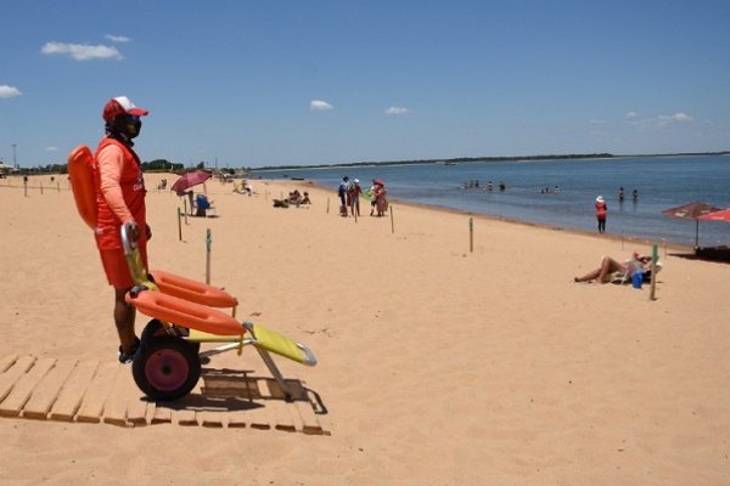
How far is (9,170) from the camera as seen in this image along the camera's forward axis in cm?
7675

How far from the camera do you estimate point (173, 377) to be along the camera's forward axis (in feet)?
13.8

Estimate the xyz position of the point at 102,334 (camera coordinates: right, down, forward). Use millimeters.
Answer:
(-2741, 960, 6391)

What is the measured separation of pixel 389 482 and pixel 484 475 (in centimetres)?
67

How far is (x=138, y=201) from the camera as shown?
184 inches

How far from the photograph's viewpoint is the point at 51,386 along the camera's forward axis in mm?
4238

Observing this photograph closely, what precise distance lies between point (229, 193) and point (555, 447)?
38390mm

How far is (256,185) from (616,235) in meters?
43.9

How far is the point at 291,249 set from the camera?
43.6 ft

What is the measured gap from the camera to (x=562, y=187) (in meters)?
62.4

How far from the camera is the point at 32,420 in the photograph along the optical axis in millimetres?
3818

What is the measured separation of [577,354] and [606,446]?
2168 millimetres

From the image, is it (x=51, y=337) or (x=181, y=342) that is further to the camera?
(x=51, y=337)

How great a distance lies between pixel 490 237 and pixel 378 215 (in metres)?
7.13

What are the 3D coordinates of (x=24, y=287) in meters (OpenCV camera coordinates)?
(-4.67, 0.61, 8.39)

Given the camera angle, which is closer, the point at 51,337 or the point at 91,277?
the point at 51,337

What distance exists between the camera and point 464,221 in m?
27.4

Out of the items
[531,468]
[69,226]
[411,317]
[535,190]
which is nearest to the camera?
[531,468]

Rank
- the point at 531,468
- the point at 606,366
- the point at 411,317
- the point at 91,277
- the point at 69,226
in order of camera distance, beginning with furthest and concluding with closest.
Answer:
the point at 69,226
the point at 91,277
the point at 411,317
the point at 606,366
the point at 531,468

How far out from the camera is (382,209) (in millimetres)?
24844

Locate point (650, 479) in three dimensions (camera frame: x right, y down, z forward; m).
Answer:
(1.88, 1.56, 4.03)

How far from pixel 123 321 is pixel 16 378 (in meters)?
0.80

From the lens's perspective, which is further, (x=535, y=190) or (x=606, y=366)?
(x=535, y=190)
